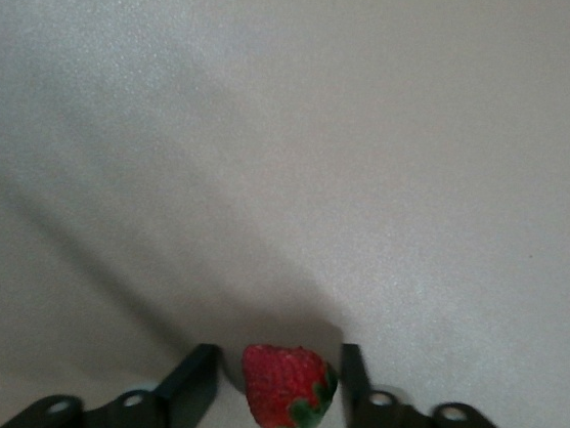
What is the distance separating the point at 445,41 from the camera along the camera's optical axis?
15.1cm

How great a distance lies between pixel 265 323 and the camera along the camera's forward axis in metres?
0.147

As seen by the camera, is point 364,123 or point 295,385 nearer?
point 295,385

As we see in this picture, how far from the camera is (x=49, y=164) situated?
0.139 meters

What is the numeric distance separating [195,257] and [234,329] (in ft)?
0.098

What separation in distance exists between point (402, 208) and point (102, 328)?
118mm

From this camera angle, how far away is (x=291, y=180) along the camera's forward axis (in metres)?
0.146

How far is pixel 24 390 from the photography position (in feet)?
0.457

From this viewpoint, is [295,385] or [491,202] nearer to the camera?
[295,385]

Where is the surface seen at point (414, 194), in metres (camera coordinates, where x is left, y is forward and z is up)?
(-0.050, 0.151, 0.008)

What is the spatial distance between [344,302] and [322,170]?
0.051 metres

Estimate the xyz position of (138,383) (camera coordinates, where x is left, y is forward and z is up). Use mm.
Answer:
(53, 143, -61)

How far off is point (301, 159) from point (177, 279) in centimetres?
6.2

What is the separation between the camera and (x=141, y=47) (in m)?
0.141

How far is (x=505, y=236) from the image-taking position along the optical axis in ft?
0.508

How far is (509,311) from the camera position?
0.156 m

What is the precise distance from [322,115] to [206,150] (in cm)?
4.4

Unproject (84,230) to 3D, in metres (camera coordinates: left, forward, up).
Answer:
(0.070, 0.140, -0.006)

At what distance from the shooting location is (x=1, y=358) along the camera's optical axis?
138 mm

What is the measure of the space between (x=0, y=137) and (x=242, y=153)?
8.0cm
